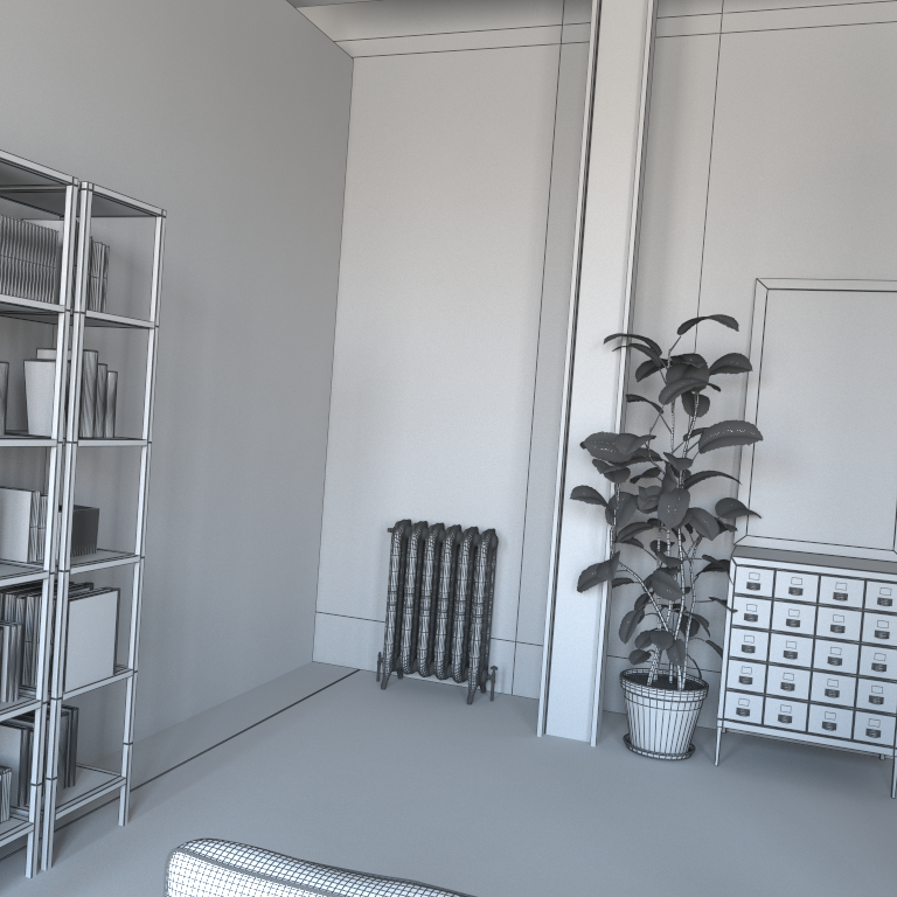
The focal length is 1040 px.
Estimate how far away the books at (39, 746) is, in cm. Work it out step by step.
Opposite edges: (27, 716), (22, 804)
True size ≈ 31.1 cm
Apparent size = √((27 − 22)² + (804 − 716)²) = 88 px
Distance = focal length × true size ÷ apparent size = 1040 × 31.1 ÷ 88 = 367.5 cm
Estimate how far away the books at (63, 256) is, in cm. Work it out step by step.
Opposite edges: (37, 218), (66, 304)
True size ≈ 30.1 cm
Apparent size = √((66 − 37)² + (304 − 218)²) = 91 px
Distance = focal length × true size ÷ apparent size = 1040 × 30.1 ÷ 91 = 344.0 cm
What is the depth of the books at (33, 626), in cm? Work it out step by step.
Opposite edges: (34, 584), (34, 686)
True size ≈ 35.9 cm
Apparent size = 686 − 584 = 102 px
Distance = focal length × true size ÷ apparent size = 1040 × 35.9 ÷ 102 = 366.0 cm
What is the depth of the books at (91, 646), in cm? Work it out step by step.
Opposite edges: (94, 589), (89, 684)
True size ≈ 33.0 cm
Apparent size = √((94 − 89)² + (684 − 589)²) = 95 px
Distance = focal length × true size ÷ apparent size = 1040 × 33.0 ÷ 95 = 361.3 cm
